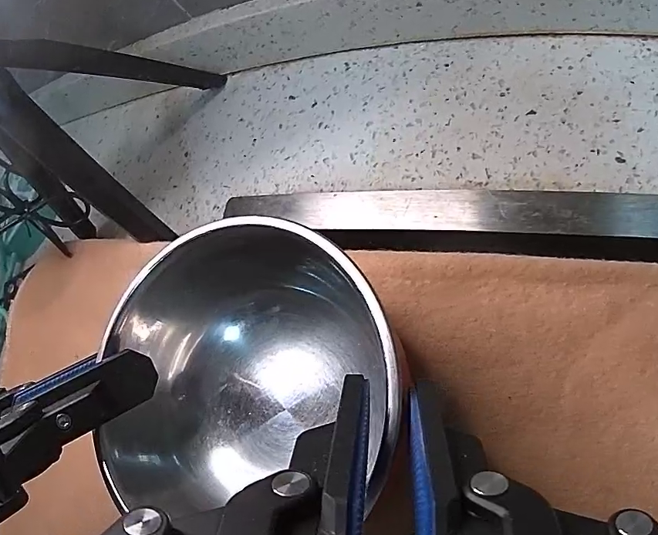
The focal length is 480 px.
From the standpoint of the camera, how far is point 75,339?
254 mm

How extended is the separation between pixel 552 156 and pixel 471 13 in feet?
0.288

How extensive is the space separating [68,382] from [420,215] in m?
0.161

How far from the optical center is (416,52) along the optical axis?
0.245 metres

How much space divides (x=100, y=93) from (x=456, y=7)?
30.0 cm

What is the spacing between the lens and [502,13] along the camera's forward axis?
20.6cm

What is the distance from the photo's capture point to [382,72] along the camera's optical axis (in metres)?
0.251

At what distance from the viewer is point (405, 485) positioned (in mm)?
151

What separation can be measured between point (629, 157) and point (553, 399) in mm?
119

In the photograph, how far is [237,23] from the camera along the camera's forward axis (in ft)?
0.842

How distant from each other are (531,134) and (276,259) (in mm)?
136

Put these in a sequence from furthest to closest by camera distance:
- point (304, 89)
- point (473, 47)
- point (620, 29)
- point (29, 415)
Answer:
point (304, 89), point (473, 47), point (620, 29), point (29, 415)

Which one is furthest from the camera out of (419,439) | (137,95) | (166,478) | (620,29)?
(137,95)

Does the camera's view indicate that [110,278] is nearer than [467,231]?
No

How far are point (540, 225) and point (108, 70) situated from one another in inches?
9.49

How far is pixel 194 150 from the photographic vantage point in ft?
0.992

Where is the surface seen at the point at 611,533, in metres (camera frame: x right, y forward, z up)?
(0.044, 0.058, -0.043)

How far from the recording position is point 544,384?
0.141 meters

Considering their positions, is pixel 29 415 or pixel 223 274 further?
pixel 223 274

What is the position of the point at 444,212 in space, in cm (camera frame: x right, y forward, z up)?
(5.2, 20.8, 2.5)

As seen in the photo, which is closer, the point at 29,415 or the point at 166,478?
the point at 29,415

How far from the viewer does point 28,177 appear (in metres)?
0.242

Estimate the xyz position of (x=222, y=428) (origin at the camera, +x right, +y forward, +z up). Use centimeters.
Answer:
(-4.0, 16.7, -5.9)
